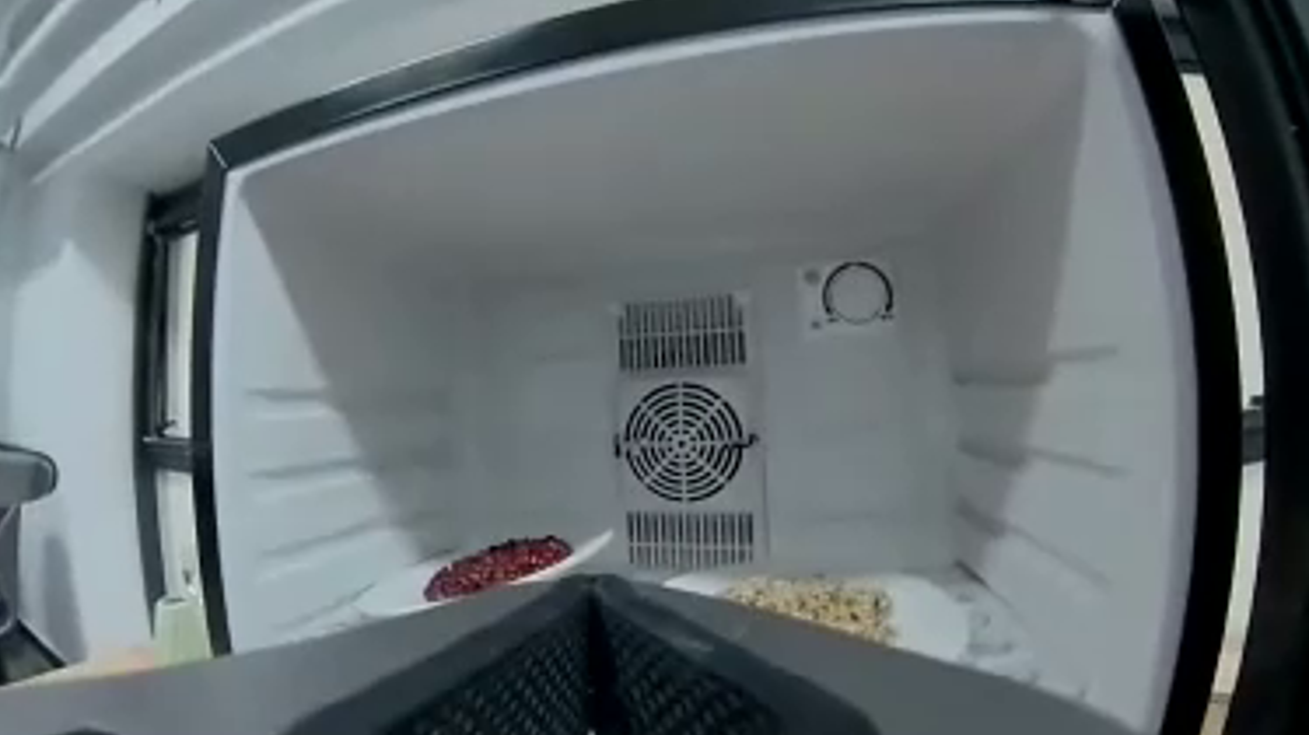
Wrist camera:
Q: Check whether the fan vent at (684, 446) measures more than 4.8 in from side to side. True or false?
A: False.
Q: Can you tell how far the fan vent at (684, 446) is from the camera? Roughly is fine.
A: 14 in.
